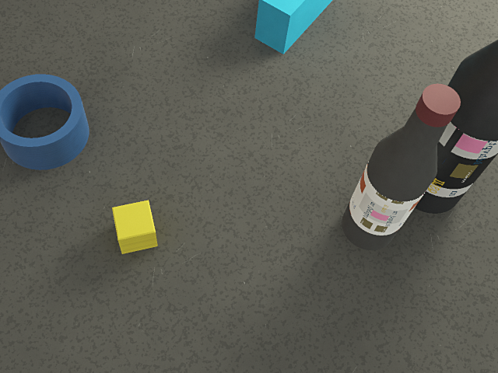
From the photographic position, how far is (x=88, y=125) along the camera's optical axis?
27.60 inches

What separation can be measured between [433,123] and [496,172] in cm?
28.8

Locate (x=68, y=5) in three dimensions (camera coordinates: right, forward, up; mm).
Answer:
(-239, 794, 241)

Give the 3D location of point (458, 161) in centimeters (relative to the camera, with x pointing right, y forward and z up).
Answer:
(20.5, 58.5, 2.5)

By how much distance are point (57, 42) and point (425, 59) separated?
0.480 meters

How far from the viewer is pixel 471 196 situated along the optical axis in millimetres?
695

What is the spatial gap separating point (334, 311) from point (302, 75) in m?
0.310

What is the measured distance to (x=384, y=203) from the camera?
0.561 metres

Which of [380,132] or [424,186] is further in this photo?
[380,132]

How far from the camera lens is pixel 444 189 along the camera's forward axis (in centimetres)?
63.2

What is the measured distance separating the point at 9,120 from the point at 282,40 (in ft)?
1.125

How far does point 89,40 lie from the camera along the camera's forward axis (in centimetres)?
76.7

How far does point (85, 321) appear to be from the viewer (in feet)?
1.942

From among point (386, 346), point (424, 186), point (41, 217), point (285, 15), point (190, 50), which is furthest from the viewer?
point (190, 50)

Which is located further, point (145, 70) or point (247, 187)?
point (145, 70)

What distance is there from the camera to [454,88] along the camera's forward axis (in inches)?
21.20

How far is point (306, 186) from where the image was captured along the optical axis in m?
0.685

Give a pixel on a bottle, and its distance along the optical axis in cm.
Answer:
(399, 172), 52.2 cm
